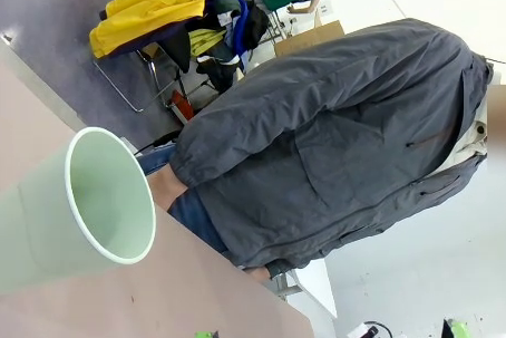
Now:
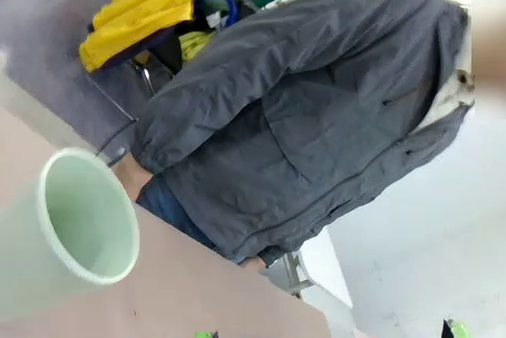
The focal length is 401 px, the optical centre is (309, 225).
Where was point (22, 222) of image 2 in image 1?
[44, 193]
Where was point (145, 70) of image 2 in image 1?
[152, 62]
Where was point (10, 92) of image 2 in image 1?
[17, 70]
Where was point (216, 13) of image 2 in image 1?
[228, 13]
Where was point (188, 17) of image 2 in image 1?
[200, 13]
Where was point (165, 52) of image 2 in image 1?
[173, 46]
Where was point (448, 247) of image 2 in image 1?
[436, 265]
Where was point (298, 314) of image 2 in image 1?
[288, 319]
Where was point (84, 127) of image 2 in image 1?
[86, 114]
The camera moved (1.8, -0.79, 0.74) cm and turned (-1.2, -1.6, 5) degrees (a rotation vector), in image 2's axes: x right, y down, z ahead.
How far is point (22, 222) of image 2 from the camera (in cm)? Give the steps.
Match in image 1: (44, 193)
Lens distortion: too large to triangulate
Depth ≈ 18.6 cm
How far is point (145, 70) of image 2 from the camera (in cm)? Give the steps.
Match in image 1: (152, 62)
Lens distortion: too large to triangulate
Depth ≈ 239.6 cm
